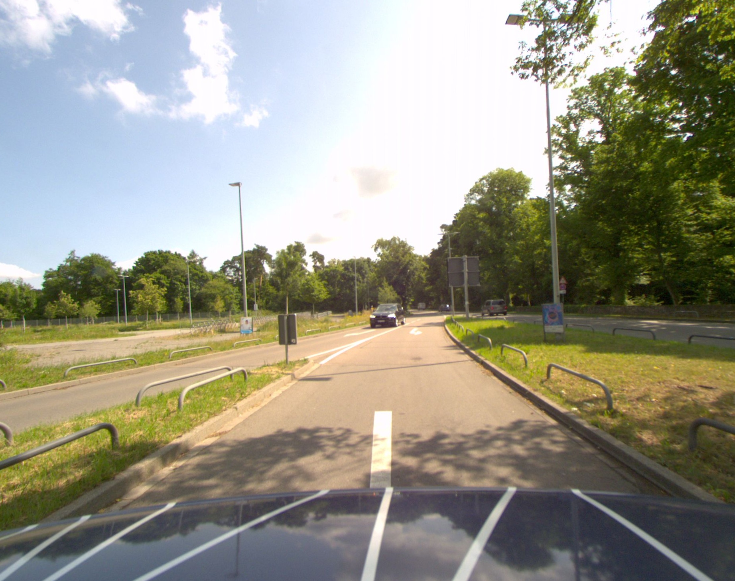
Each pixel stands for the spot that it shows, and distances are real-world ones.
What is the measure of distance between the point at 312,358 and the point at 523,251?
137 feet

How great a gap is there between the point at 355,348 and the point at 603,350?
8.37 m

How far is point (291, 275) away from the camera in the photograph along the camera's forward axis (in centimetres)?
2848

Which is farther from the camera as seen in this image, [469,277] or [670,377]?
[469,277]

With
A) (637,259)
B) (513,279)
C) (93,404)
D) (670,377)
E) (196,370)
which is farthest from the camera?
(513,279)

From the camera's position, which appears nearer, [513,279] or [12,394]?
[12,394]

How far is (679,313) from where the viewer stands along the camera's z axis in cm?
2178

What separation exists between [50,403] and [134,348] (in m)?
11.6

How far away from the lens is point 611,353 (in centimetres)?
869

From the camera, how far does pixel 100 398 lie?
7.88m

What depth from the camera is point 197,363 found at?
1262cm

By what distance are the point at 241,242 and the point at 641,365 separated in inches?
732

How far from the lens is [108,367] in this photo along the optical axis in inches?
417

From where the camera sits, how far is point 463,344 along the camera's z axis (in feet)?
42.5

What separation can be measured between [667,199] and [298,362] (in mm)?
24935

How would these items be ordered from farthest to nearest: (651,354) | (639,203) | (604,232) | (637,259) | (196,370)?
1. (604,232)
2. (637,259)
3. (639,203)
4. (196,370)
5. (651,354)

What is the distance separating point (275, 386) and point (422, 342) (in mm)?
8964

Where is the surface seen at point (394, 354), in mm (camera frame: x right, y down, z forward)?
(942, 2138, 11929)

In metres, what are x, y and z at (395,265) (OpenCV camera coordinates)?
(5.07, -4.28, 62.79)

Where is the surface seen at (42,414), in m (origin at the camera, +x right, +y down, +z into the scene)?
(-5.80, 2.24, 6.83)

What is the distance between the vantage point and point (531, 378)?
6.71 m

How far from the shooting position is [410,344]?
1484 cm

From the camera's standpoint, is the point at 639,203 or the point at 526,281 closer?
the point at 639,203
